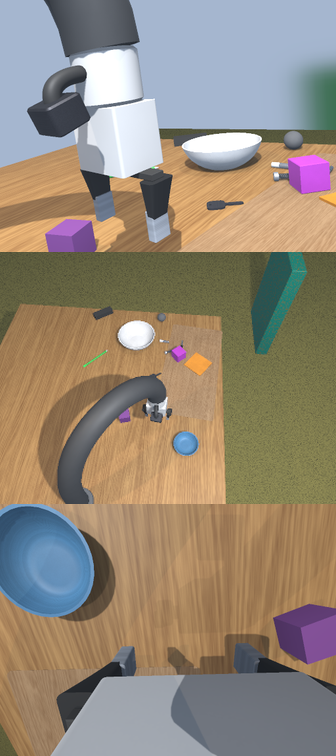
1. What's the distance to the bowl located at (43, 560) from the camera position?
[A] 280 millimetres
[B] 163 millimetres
B
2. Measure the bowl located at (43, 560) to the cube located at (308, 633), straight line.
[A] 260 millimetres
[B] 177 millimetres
A
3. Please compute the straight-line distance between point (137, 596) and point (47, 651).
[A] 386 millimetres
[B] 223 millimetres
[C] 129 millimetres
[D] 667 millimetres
C
